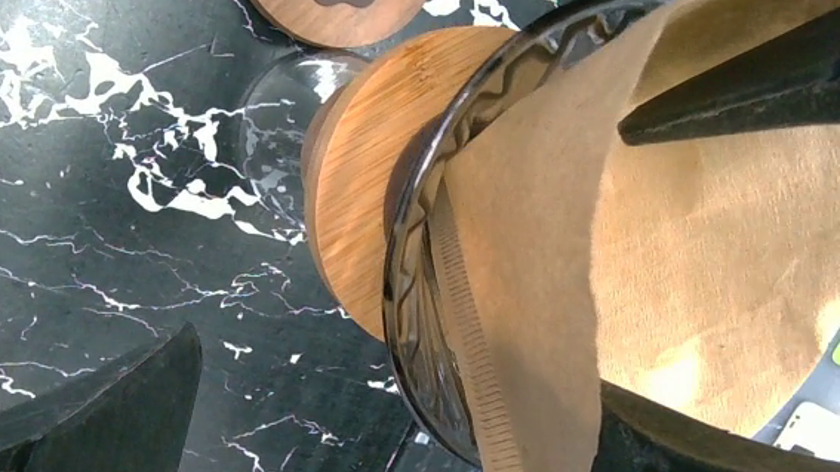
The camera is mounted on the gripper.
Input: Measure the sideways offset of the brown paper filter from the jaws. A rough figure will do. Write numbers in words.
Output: Right: seventy-seven millimetres.
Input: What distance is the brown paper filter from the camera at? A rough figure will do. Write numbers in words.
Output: One hundred forty millimetres.
